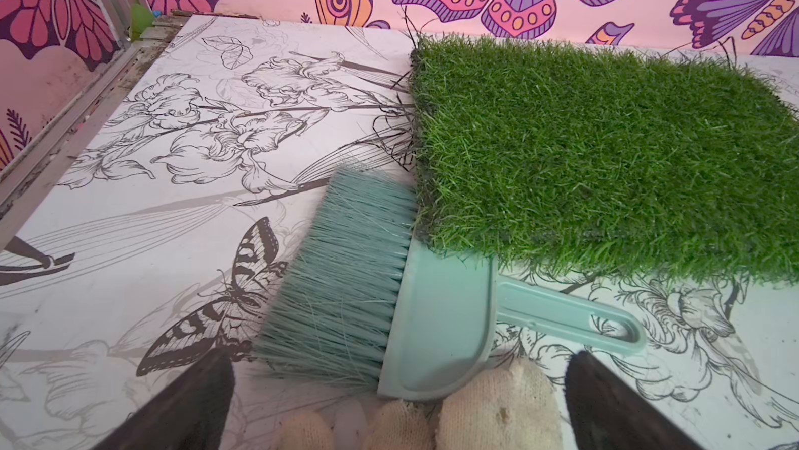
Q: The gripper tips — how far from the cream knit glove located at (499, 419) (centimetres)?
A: That's about 7.3 cm.
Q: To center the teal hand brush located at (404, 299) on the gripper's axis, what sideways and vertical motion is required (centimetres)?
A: To center the teal hand brush located at (404, 299) on the tool axis, the gripper moves 0.2 cm to the right and 4.8 cm down.
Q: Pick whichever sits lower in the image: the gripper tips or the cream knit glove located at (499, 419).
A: In the image, the cream knit glove located at (499, 419) appears lower than the gripper tips.
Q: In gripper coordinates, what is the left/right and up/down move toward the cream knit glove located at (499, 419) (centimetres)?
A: Move the gripper 4.1 cm to the right and 5.8 cm down.
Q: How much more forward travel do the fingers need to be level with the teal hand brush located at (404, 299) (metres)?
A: 0.072 m or so.
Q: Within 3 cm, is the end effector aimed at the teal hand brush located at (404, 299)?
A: no
